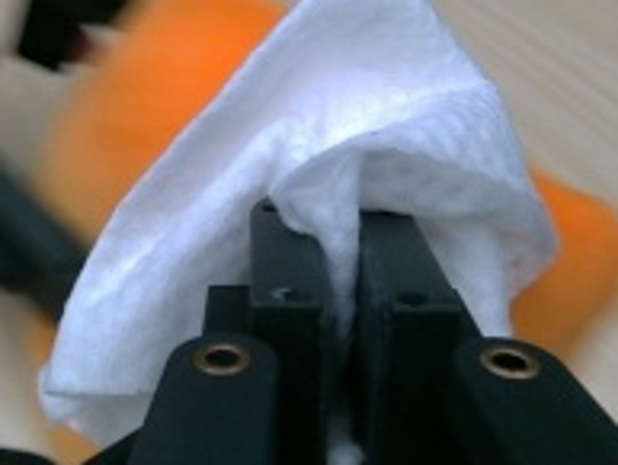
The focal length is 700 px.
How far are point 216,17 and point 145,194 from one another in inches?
2.02

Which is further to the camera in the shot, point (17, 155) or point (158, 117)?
point (17, 155)

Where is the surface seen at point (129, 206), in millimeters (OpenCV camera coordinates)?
(-26, -4, 98)

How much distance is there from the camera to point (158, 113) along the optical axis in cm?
12.1

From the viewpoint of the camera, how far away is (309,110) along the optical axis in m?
0.100

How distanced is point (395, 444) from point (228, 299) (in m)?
0.026

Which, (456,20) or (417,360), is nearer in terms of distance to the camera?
(417,360)

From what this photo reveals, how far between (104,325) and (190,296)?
0.013 m

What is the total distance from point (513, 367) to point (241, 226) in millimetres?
42

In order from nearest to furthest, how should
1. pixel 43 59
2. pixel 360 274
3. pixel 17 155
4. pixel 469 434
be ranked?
pixel 469 434, pixel 360 274, pixel 43 59, pixel 17 155

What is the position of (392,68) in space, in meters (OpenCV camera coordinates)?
(0.012, -0.025, 0.106)

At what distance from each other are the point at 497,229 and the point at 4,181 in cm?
9.0

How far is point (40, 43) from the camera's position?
19.1 cm

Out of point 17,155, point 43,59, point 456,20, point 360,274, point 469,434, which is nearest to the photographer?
point 469,434

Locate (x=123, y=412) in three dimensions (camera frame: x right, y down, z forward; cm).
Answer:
(-2.7, 2.6, 10.0)

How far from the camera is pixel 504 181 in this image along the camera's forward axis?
0.098 meters

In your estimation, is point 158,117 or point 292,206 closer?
point 292,206

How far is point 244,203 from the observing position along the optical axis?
9.7cm

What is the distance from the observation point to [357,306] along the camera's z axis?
8.9 centimetres

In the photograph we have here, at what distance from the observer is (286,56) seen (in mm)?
98

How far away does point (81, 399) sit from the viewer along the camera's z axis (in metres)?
0.100

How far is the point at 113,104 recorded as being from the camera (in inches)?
4.90

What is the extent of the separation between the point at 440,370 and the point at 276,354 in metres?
0.017
